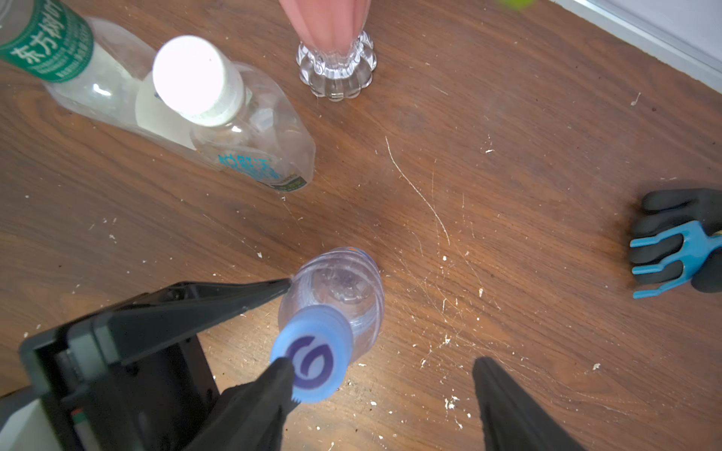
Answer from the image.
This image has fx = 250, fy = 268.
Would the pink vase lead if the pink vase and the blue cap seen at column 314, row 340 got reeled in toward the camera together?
no
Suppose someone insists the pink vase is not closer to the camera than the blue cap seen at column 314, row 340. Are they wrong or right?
right
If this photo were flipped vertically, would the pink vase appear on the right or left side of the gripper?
left
